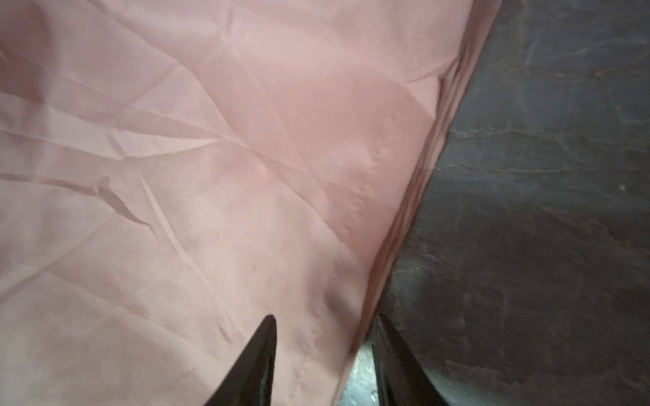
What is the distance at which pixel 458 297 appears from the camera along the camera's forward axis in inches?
4.46

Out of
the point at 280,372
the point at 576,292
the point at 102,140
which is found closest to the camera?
the point at 576,292

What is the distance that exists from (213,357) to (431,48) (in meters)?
0.181

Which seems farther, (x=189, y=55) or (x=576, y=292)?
(x=189, y=55)

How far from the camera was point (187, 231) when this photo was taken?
0.426 ft

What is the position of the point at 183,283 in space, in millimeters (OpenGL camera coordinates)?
(-75, -40, -129)

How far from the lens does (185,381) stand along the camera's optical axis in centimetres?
12.5

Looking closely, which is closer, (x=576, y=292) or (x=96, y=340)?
(x=576, y=292)

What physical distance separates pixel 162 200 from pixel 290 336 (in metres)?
0.099

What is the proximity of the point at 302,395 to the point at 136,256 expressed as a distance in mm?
114

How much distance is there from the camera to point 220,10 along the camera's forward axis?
134 mm

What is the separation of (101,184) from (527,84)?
0.236m

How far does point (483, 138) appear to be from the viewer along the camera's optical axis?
112 mm

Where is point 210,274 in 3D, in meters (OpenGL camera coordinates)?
(-0.060, -0.034, -0.126)

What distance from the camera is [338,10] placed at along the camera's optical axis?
11.7 centimetres

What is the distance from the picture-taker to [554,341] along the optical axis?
103 mm

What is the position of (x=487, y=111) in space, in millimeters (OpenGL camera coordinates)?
(75, 40, -112)

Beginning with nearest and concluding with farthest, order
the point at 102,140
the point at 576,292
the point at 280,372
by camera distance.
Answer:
the point at 576,292 → the point at 280,372 → the point at 102,140

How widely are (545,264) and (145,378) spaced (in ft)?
0.646

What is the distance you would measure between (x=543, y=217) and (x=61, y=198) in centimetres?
26.4

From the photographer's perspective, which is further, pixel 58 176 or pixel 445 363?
pixel 58 176

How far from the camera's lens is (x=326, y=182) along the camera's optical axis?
0.392 ft

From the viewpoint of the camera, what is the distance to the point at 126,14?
15.2 centimetres
